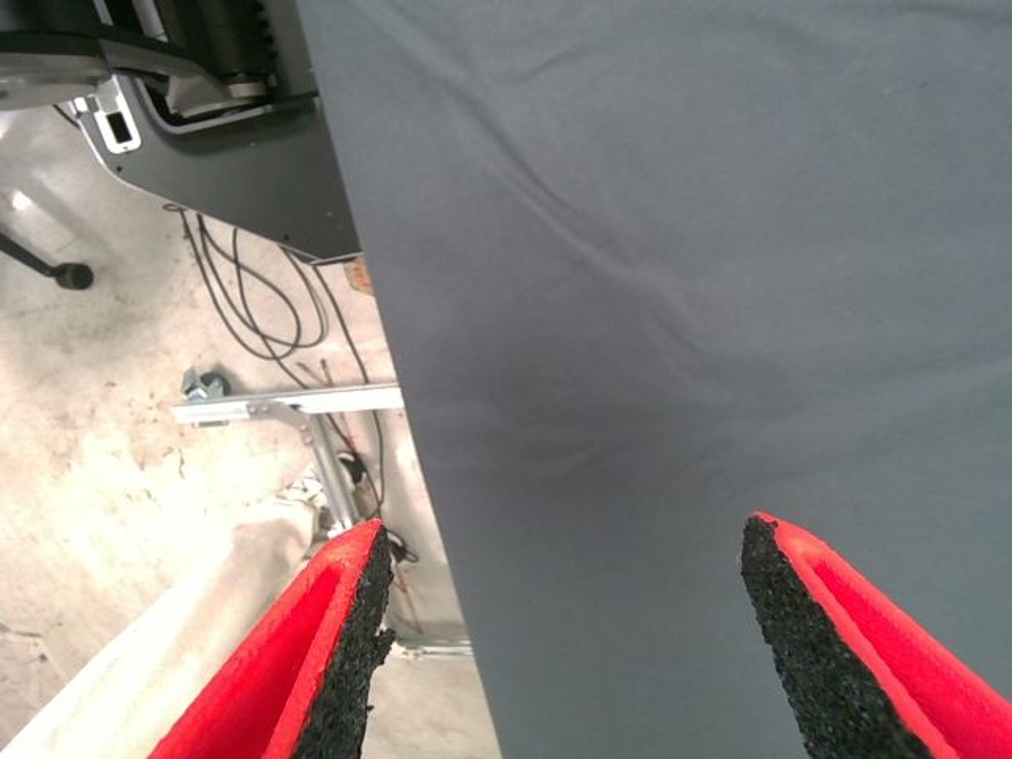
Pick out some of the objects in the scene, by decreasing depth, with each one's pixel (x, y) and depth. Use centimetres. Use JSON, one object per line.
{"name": "black caster wheel", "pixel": [217, 385], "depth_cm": 142.1}
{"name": "black caster wheel", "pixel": [70, 275], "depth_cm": 141.2}
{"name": "black cable", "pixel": [207, 242], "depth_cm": 132.3}
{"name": "metal frame stand", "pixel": [304, 411], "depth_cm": 129.7}

